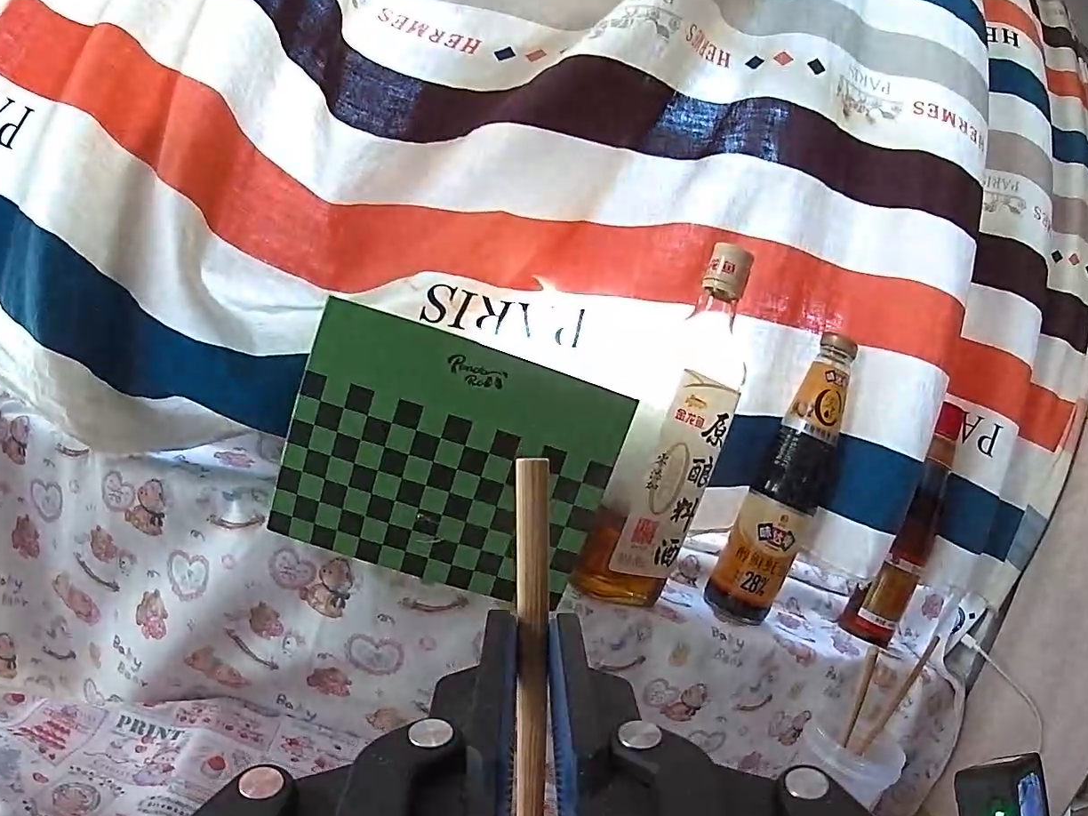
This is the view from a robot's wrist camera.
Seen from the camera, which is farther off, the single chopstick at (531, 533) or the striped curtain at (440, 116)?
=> the striped curtain
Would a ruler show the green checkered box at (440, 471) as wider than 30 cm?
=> no
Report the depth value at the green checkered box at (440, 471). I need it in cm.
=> approx. 28.6 cm
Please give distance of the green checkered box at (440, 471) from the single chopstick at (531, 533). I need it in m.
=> approx. 0.177 m
